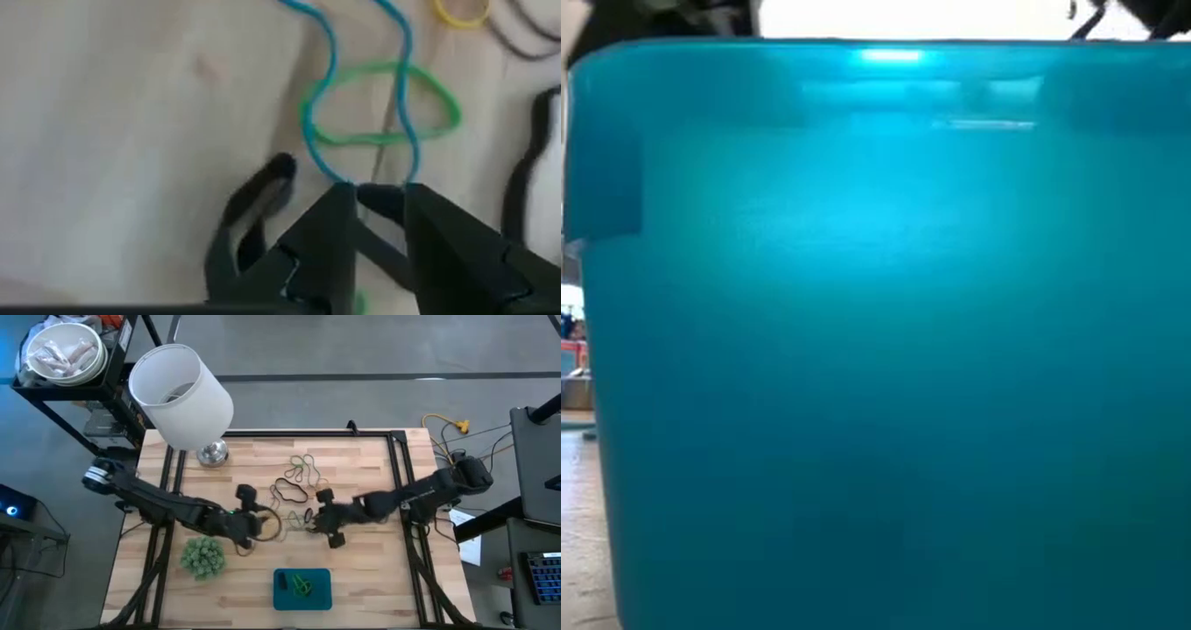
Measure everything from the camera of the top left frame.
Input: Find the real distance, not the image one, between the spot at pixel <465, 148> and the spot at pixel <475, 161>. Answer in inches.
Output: around 0.3 inches
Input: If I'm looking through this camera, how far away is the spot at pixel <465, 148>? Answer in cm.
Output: around 20.8 centimeters
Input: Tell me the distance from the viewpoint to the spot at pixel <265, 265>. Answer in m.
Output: around 0.072 meters
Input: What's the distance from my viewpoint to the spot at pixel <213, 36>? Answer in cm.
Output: around 19.2 centimeters
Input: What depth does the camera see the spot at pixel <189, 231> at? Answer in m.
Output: around 0.176 meters
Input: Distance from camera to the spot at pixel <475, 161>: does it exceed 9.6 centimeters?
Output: yes
